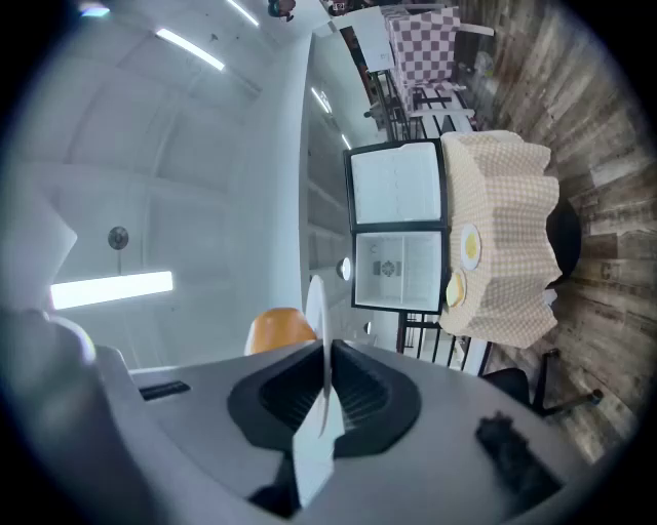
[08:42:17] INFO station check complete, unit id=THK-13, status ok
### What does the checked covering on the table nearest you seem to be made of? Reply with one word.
Fabric

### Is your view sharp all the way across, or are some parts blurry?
Blurry towards the edges

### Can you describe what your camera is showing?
It's a sideways fisheye view of a room with wood-look flooring, where a table with a checked cloth holds two plates of something yellow and a black-edged white container stands beside it.

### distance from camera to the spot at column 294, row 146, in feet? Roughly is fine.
That's 6 feet.

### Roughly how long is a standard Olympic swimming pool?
50 metres

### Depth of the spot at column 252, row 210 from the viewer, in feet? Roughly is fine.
Its depth is about 8 feet.

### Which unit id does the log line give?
THK-13

